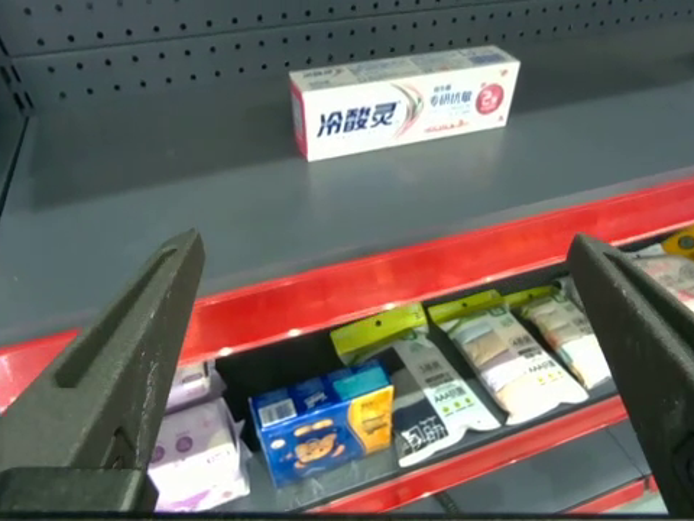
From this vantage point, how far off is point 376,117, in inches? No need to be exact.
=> It's roughly 15 in from the lens.
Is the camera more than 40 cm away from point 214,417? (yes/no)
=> Yes.
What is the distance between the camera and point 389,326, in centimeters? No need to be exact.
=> Roughly 77 cm.
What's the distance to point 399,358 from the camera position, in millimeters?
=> Depth: 710 mm.
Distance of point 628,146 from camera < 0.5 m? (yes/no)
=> Yes.
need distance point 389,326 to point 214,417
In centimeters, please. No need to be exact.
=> 31 cm or so.
